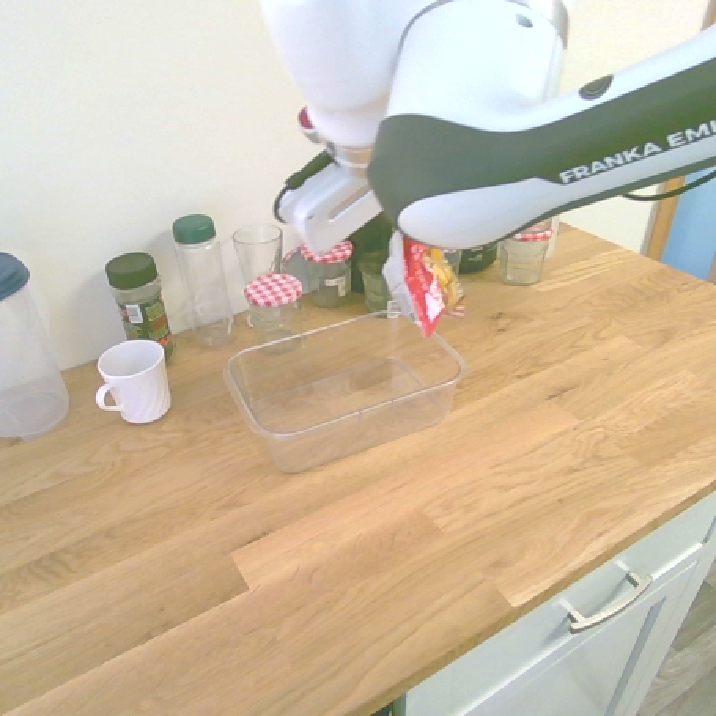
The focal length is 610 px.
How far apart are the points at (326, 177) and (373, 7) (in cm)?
17.2
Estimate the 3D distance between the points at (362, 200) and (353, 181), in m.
0.03
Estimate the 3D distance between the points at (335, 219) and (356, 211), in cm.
2.1
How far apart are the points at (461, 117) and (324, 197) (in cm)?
19.7
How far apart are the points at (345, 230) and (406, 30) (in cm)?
21.4
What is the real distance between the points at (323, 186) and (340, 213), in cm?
3.6
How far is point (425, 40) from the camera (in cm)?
35.4
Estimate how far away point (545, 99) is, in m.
0.34
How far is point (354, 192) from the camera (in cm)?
52.8
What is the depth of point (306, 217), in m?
0.52
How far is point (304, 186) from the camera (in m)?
0.50
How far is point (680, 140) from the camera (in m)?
0.28
